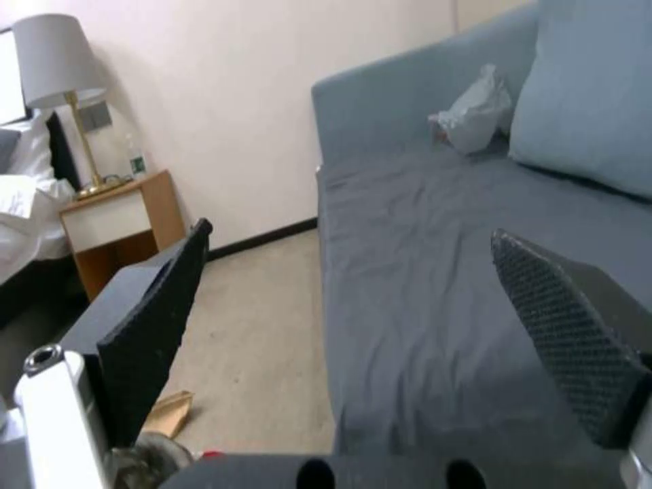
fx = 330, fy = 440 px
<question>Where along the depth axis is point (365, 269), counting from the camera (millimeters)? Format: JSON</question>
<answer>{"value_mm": 551}</answer>
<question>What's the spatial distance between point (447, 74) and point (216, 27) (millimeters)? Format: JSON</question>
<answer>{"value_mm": 1060}</answer>
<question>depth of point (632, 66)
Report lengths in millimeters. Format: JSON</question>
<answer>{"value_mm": 534}</answer>
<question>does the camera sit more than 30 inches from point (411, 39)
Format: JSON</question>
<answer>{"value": true}</answer>
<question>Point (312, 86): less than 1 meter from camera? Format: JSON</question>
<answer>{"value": false}</answer>
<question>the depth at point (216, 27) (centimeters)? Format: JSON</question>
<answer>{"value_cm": 153.2}</answer>
